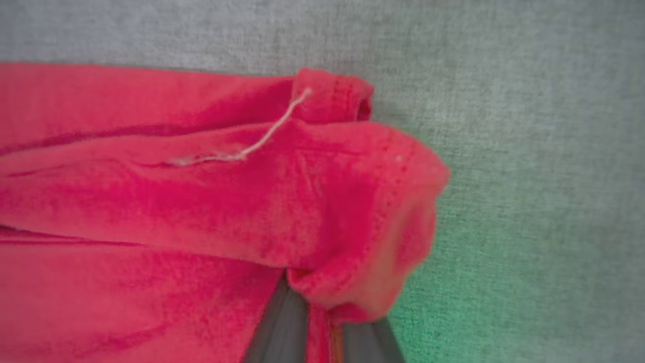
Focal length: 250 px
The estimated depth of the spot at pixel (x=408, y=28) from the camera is 3 in.
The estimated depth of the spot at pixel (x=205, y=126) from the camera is 3 in.
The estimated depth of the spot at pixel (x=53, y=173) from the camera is 3 in.
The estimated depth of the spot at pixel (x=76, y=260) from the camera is 4 in.
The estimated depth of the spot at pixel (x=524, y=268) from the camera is 3 in.
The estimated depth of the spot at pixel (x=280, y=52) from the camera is 3 in.
